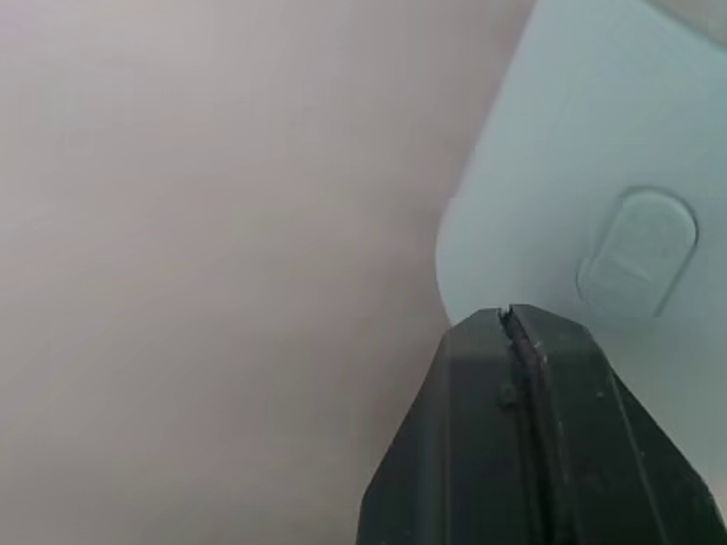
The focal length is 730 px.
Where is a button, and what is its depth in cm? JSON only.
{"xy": [649, 236], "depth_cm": 8.8}
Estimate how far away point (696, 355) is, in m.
0.096
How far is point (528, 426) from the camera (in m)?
0.068
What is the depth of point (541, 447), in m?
0.066
